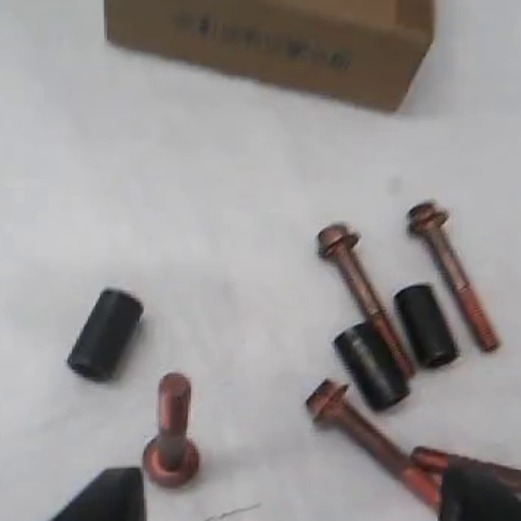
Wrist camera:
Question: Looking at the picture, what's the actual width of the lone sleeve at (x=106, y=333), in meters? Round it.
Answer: 0.02 m

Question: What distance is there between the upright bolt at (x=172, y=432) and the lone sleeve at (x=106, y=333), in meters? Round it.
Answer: 0.06 m

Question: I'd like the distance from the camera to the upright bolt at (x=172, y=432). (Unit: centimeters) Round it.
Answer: 23 cm

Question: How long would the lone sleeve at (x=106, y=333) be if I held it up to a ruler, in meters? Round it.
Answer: 0.04 m

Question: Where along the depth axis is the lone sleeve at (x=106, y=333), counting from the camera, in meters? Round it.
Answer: 0.27 m

